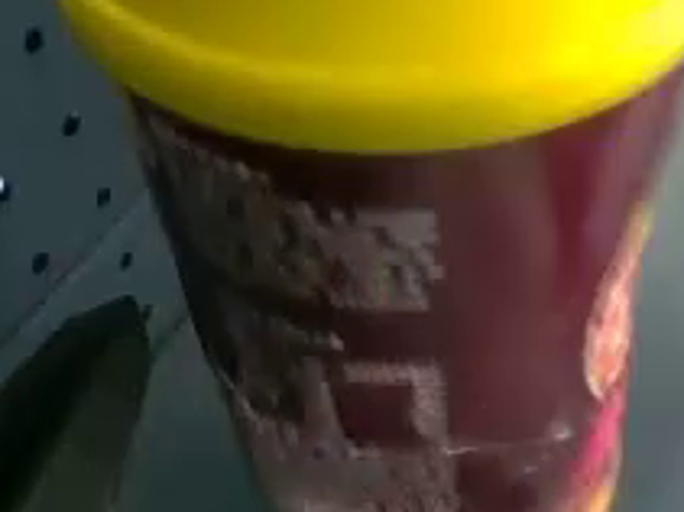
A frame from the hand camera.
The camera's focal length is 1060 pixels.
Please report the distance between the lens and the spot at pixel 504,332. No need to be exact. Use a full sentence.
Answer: From where the picture was taken, the spot at pixel 504,332 is about 12 cm away.
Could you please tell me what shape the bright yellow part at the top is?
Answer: The yellow part is round.
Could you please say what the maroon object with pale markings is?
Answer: A container with a yellow lid
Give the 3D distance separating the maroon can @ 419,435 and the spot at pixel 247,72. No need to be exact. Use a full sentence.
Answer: The 3D distance between the maroon can @ 419,435 and the spot at pixel 247,72 comes to 6 cm.
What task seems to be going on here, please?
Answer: Reaching for or handling a container
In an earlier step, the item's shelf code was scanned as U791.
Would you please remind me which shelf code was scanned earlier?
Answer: The shelf code scanned earlier was U791.
